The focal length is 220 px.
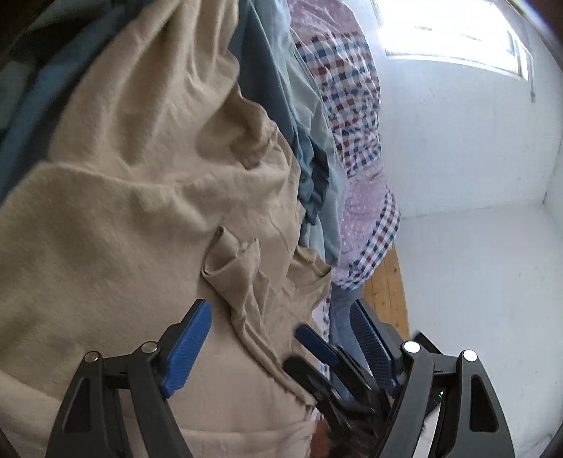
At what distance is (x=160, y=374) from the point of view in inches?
2.18

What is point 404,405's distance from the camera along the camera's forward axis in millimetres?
40

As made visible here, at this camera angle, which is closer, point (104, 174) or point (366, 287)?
point (104, 174)

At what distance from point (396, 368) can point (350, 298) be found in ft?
3.186

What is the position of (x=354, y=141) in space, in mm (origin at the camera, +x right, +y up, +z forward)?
(262, 319, 726)

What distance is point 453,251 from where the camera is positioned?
1187 mm

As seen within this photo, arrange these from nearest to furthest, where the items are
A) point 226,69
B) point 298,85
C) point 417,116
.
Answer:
point 226,69, point 298,85, point 417,116

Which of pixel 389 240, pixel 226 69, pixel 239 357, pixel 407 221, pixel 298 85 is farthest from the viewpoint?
pixel 407 221

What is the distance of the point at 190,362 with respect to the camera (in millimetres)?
75

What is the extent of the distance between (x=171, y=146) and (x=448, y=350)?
1.392 meters

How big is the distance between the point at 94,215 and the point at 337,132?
720 millimetres

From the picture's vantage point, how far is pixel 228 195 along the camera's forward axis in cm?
16.2

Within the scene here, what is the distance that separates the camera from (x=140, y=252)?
94 millimetres

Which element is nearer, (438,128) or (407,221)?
(438,128)

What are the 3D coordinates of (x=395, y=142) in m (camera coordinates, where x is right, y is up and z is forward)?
(0.672, 0.523, 1.112)

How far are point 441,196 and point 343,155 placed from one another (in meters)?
1.106

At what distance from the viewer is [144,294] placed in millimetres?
95

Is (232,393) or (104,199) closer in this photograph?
(104,199)

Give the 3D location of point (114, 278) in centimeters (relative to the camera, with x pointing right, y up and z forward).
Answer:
(-7.7, -2.1, 7.8)

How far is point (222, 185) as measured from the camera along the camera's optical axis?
6.09 inches

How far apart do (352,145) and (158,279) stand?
0.783m

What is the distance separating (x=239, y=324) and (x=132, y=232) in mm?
127

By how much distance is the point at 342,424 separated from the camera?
0.343 feet
